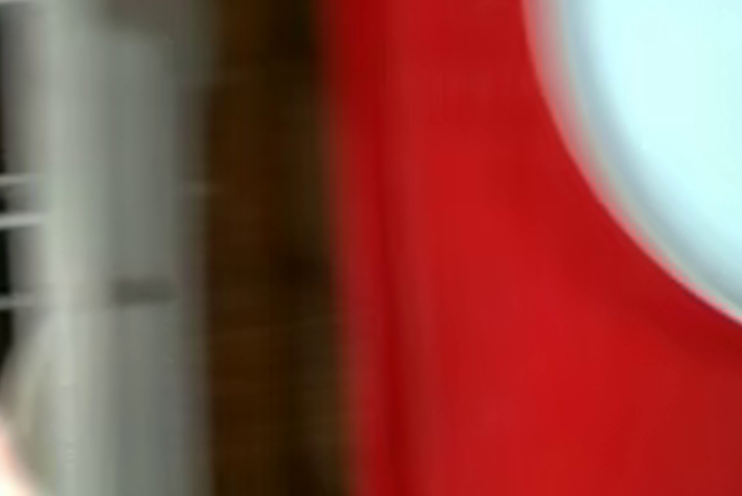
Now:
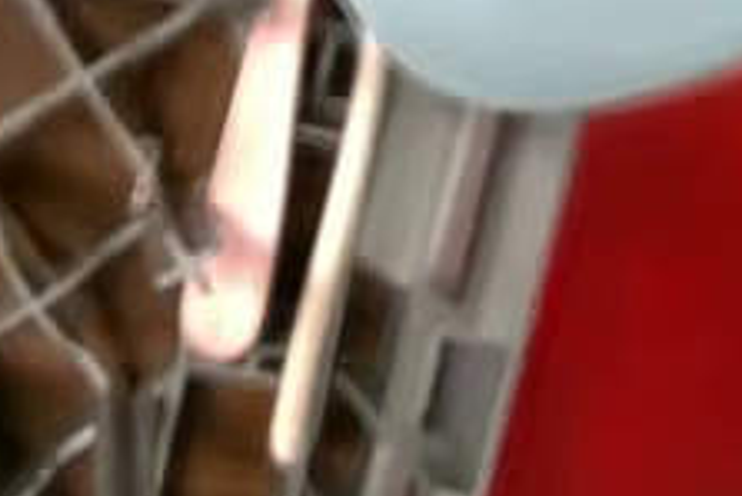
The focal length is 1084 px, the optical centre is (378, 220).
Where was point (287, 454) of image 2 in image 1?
out of view
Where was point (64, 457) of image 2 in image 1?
out of view
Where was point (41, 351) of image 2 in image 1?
out of view
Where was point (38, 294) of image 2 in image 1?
out of view
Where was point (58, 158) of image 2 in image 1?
out of view
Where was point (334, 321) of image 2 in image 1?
out of view
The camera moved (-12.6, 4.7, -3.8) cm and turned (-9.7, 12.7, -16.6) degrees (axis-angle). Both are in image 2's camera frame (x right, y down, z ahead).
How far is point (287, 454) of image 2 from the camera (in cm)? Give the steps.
Same point in image 1: out of view, so can't triangulate
Depth by eye ≈ 26.1 cm
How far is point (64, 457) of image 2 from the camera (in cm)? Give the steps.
Same point in image 1: out of view, so can't triangulate
Depth by eye ≈ 26.4 cm
